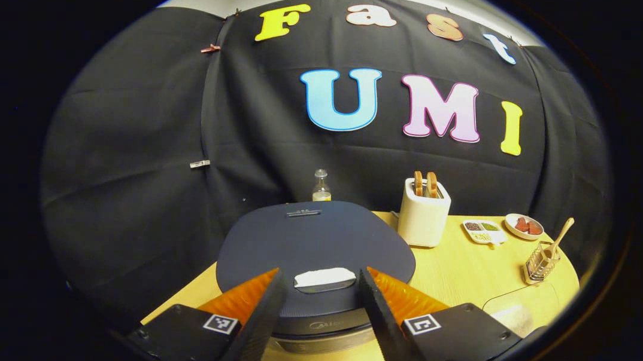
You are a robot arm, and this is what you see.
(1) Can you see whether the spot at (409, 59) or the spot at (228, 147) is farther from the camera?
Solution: the spot at (228, 147)
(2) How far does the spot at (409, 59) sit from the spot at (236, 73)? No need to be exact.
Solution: 31 in
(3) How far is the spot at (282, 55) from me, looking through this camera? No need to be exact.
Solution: 28 in
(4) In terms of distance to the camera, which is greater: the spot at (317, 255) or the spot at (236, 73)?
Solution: the spot at (236, 73)
